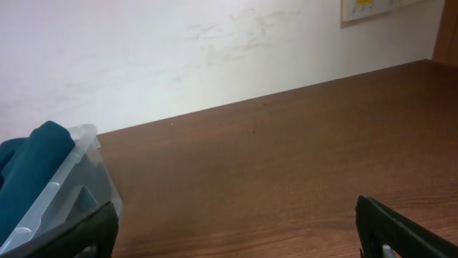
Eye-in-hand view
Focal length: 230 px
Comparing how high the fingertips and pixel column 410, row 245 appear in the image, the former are higher.
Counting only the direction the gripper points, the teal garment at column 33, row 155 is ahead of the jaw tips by 117 millimeters.
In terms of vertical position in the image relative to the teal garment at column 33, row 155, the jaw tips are further down.
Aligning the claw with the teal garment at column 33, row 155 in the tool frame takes 186 millimeters to the left and 44 millimeters down.
